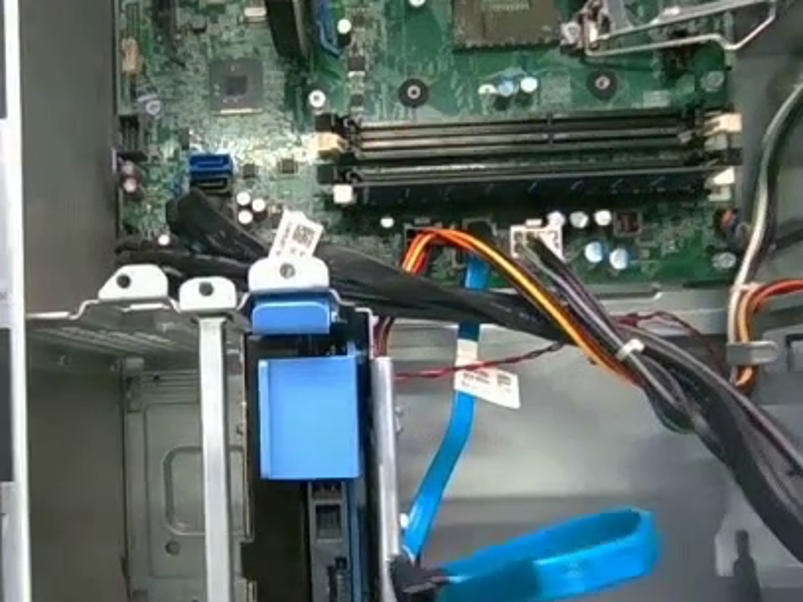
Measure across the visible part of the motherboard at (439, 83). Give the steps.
True size ≈ 24.2 cm
Opposite edges: (119, 83), (727, 83)
Apparent size = 727 − 119 = 608 px
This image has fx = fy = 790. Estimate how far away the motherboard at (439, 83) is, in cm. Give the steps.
Distance = focal length × true size / apparent size = 790 × 24.2 / 608 = 31.4 cm
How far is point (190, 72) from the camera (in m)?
0.317
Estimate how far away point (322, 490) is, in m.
0.174
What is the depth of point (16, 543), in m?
0.162
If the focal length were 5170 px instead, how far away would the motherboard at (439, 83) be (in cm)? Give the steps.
Distance = focal length × true size / apparent size = 5170 × 24.2 / 608 = 205.8 cm
